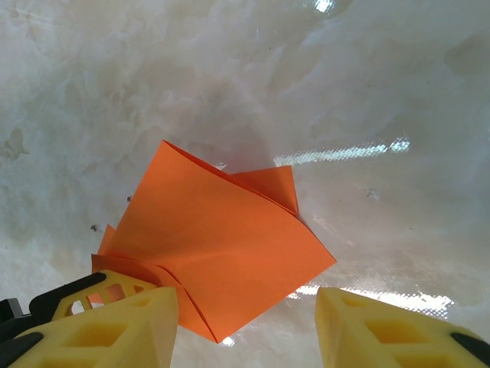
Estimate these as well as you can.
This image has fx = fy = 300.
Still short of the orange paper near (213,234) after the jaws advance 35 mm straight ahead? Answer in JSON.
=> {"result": true}
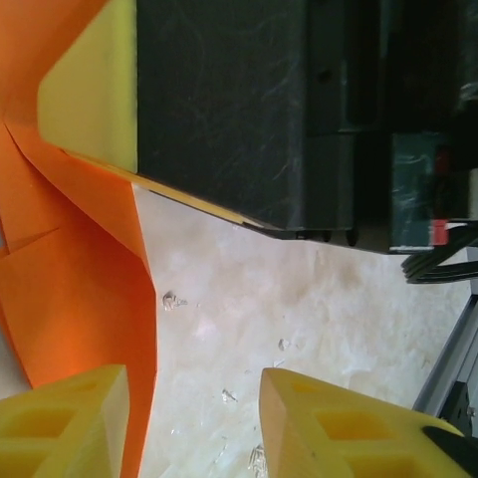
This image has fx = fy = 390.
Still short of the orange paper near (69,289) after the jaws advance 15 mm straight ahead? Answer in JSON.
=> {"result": true}
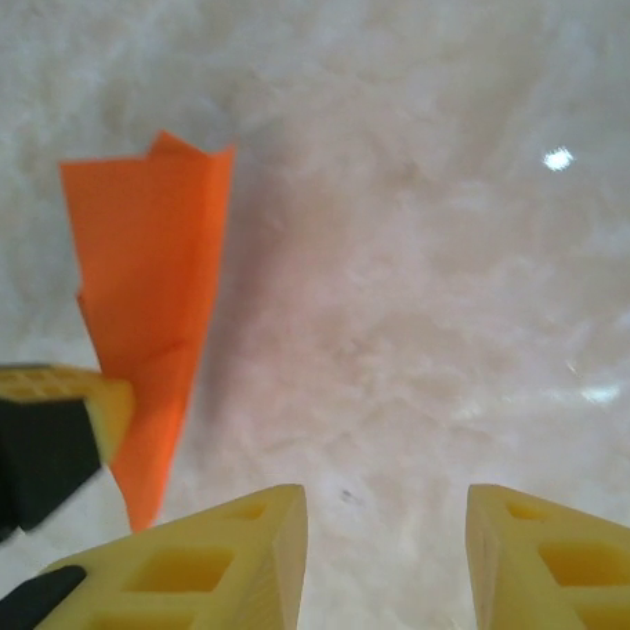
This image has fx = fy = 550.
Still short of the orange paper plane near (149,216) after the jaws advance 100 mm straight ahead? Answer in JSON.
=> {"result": true}
